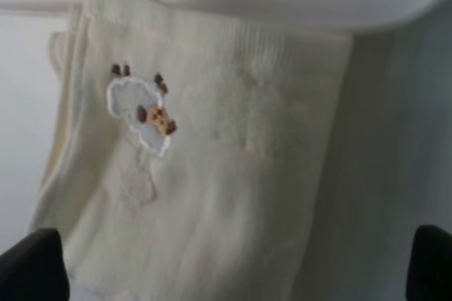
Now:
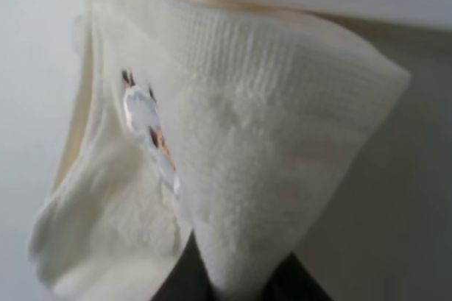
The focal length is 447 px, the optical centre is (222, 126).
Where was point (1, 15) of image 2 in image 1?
out of view
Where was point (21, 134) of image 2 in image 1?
out of view
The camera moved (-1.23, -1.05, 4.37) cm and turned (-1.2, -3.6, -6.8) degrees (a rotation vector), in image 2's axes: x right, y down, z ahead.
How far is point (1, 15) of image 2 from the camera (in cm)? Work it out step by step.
Match in image 1: out of view, so can't triangulate
Estimated depth: about 29.3 cm
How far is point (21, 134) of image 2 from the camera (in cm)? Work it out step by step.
Match in image 1: out of view, so can't triangulate
Estimated depth: about 30.8 cm
